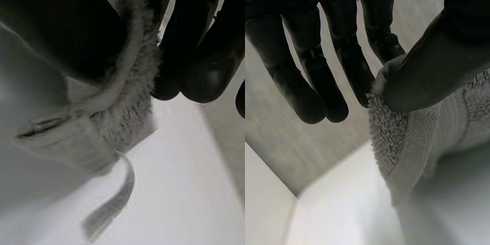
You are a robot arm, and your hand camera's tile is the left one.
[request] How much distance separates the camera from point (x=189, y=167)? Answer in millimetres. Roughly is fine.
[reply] 526 millimeters
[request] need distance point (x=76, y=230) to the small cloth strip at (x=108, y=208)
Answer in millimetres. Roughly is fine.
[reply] 44 millimeters
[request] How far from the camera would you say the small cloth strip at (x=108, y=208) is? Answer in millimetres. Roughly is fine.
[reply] 326 millimeters
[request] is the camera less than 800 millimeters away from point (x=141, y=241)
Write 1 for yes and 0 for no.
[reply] 1
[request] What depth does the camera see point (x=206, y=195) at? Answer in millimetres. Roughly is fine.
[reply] 544 millimeters
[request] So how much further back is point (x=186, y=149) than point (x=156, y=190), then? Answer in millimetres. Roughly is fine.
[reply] 124 millimeters
